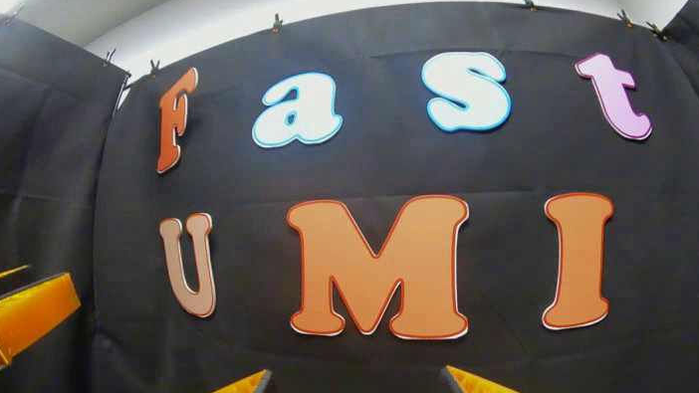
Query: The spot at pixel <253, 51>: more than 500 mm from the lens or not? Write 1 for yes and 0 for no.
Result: 1
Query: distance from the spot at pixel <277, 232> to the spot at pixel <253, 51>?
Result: 554 mm
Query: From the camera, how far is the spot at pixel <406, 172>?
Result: 569 mm
